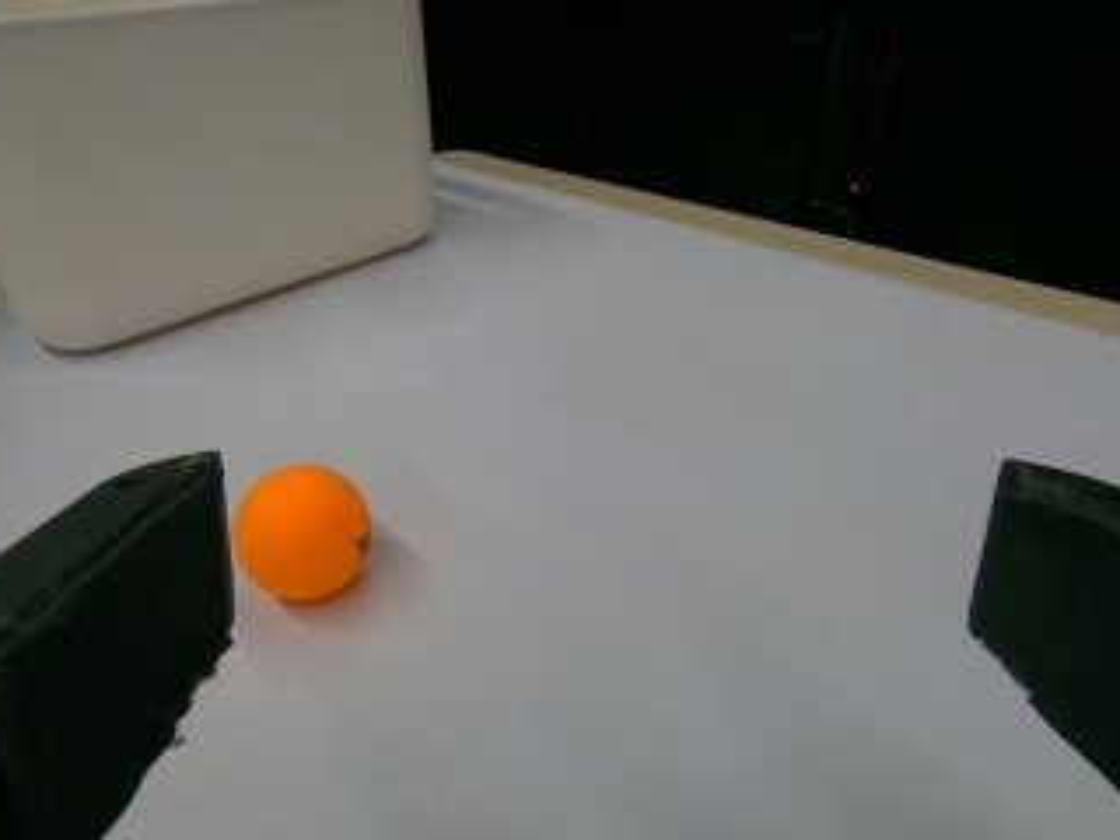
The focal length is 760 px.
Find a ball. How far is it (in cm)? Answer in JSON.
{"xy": [302, 530], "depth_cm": 21.2}
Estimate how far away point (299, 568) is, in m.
0.212
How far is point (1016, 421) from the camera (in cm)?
27.9
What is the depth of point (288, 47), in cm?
37.6
